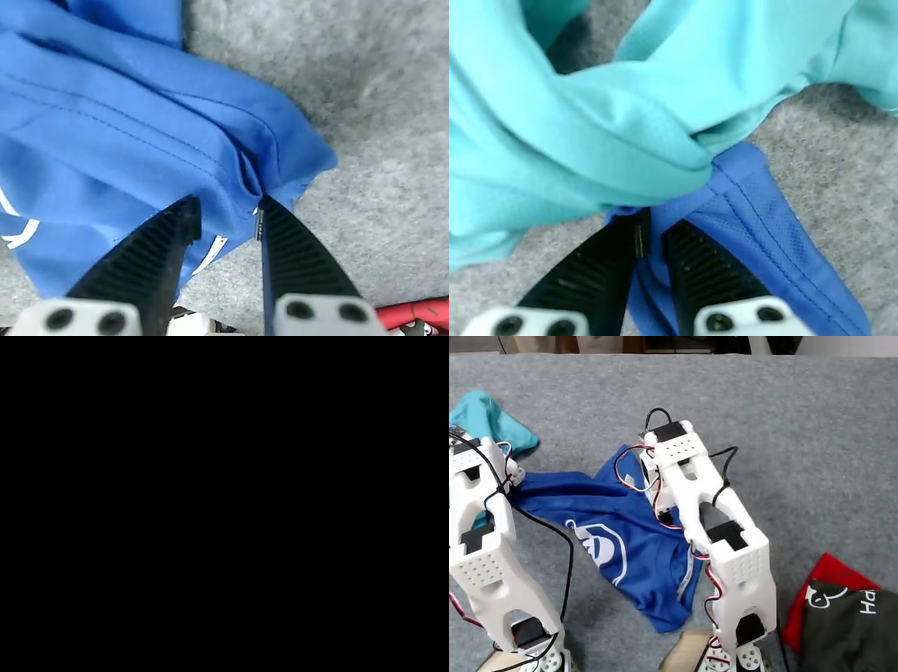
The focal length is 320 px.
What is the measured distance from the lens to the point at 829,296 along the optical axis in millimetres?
130

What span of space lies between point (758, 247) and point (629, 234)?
0.050m

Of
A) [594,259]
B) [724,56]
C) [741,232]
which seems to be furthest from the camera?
[741,232]

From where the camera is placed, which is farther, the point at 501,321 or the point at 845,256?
the point at 845,256

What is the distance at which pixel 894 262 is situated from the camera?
13.7 cm

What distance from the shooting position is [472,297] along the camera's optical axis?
0.131 meters

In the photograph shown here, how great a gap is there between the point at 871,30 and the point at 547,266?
134 millimetres

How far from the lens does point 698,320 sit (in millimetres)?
72

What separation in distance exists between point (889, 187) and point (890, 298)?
58mm

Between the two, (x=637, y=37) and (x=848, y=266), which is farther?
(x=848, y=266)

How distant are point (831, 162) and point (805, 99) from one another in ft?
0.089

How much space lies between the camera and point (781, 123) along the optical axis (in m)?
0.112

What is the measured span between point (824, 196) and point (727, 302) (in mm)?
67

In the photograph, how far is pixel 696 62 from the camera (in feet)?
0.230

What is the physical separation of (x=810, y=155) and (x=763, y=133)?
0.021 meters

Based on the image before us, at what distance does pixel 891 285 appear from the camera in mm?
141

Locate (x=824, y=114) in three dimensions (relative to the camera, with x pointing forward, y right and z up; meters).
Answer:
(0.112, 0.056, 0.017)

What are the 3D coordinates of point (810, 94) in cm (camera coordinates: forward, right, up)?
(10.9, 4.9, 2.4)

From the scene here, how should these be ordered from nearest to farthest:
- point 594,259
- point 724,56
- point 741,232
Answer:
point 724,56 < point 594,259 < point 741,232

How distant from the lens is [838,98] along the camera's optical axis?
0.110 metres

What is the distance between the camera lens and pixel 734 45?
0.231ft

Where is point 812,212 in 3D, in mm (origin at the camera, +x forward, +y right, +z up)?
(126, 58, -19)

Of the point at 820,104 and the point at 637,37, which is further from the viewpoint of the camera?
the point at 820,104
